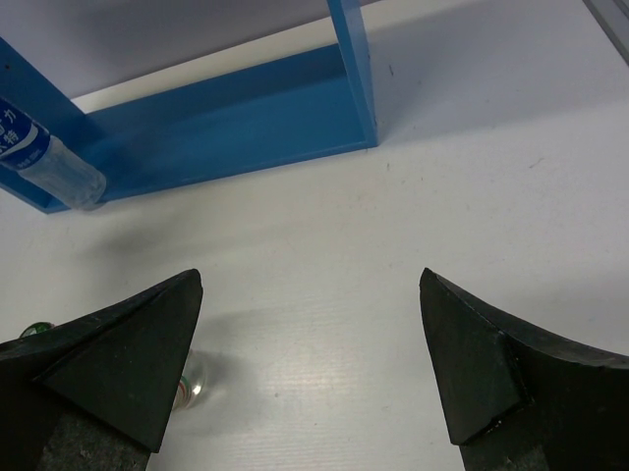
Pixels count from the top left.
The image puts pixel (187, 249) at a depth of 46.5 cm.
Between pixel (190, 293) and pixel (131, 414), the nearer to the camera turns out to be pixel (131, 414).
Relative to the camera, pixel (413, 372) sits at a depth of 32.8 cm.
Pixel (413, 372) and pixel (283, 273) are 16.4 cm apart.
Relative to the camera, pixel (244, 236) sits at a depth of 44.9 cm.
